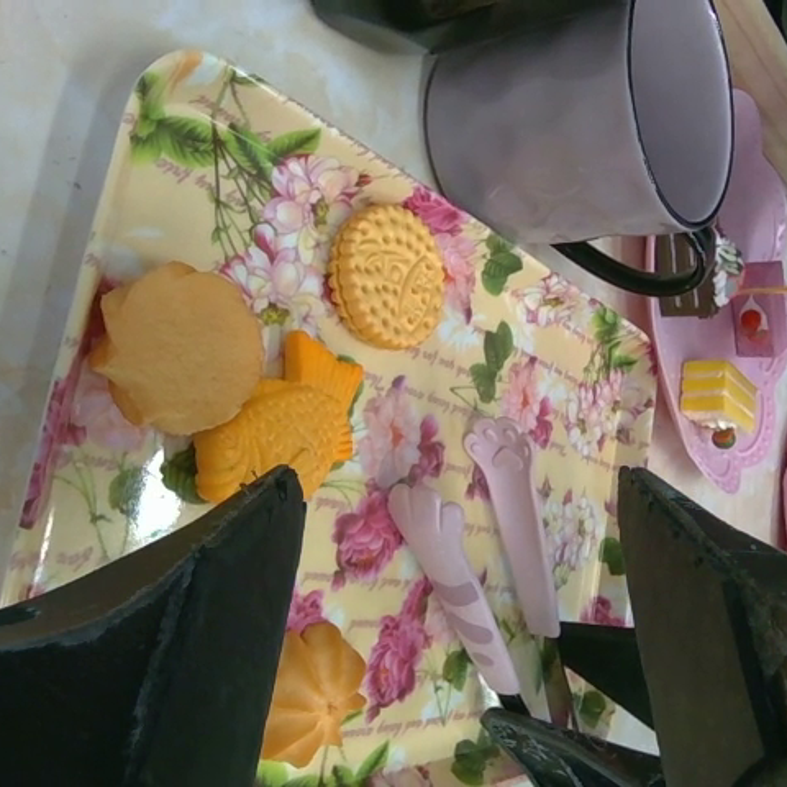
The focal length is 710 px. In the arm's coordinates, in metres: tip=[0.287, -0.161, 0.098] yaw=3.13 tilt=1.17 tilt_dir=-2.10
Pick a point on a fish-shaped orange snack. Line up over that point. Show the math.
Fish-shaped orange snack: pixel (291, 427)
Where the gripper would land: (236, 470)
Offset right in the picture ≈ 0.005 m
Offset up in the picture ≈ 0.013 m
Picture right, in the arm's axes = (cos(yaw), sin(yaw)) = (cos(3.13), sin(3.13)) = (-1.000, 0.012)
Picture up, in the arm's axes = (-sin(yaw), cos(yaw)) = (-0.012, -1.000)
Move = offset right × picture right + offset up × picture up = 0.005 × (-1.000, 0.012) + 0.013 × (-0.012, -1.000) = (-0.005, -0.013) m
New position = tip + move = (0.287, -0.161) + (-0.005, -0.013) = (0.282, -0.174) m
Length of the move = √((-0.005)² + (-0.013)²) = 0.014 m
Lined up to begin with (within 0.02 m)? 0.014 < 0.02, so yes
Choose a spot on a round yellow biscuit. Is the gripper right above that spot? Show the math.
Round yellow biscuit: pixel (387, 263)
Where the gripper would land: (236, 470)
Offset right in the picture ≈ 0.045 m
Offset up in the picture ≈ 0.067 m
Picture right, in the arm's axes = (cos(yaw), sin(yaw)) = (cos(3.13), sin(3.13)) = (-1.000, 0.012)
Picture up, in the arm's axes = (-sin(yaw), cos(yaw)) = (-0.012, -1.000)
Move = offset right × picture right + offset up × picture up = 0.045 × (-1.000, 0.012) + 0.067 × (-0.012, -1.000) = (-0.046, -0.066) m
New position = tip + move = (0.287, -0.161) + (-0.046, -0.066) = (0.241, -0.227) m
Length of the move = √((-0.046)² + (-0.066)²) = 0.080 m
Lined up (within 0.02 m)? 0.080 ≥ 0.02, so no
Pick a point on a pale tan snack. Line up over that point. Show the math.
Pale tan snack: pixel (179, 351)
Where the gripper would land: (236, 470)
Offset right in the picture ≈ -0.028 m
Offset up in the picture ≈ 0.031 m
Picture right, in the arm's axes = (cos(yaw), sin(yaw)) = (cos(3.13), sin(3.13)) = (-1.000, 0.012)
Picture up, in the arm's axes = (-sin(yaw), cos(yaw)) = (-0.012, -1.000)
Move = offset right × picture right + offset up × picture up = -0.028 × (-1.000, 0.012) + 0.031 × (-0.012, -1.000) = (0.028, -0.031) m
New position = tip + move = (0.287, -0.161) + (0.028, -0.031) = (0.315, -0.192) m
Length of the move = √(0.028² + (-0.031)²) = 0.042 m
Lined up to begin with (within 0.02 m)? 0.042 ≥ 0.02, so no
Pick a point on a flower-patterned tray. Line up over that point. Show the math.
Flower-patterned tray: pixel (236, 181)
Where the gripper would land: (236, 470)
Offset right in the picture ≈ -0.005 m
Offset up in the picture ≈ 0.083 m
Picture right, in the arm's axes = (cos(yaw), sin(yaw)) = (cos(3.13), sin(3.13)) = (-1.000, 0.012)
Picture up, in the arm's axes = (-sin(yaw), cos(yaw)) = (-0.012, -1.000)
Move = offset right × picture right + offset up × picture up = -0.005 × (-1.000, 0.012) + 0.083 × (-0.012, -1.000) = (0.004, -0.083) m
New position = tip + move = (0.287, -0.161) + (0.004, -0.083) = (0.291, -0.244) m
Length of the move = √(0.004² + (-0.083)²) = 0.083 m
Lined up to begin with (within 0.02 m)? 0.083 ≥ 0.02, so no
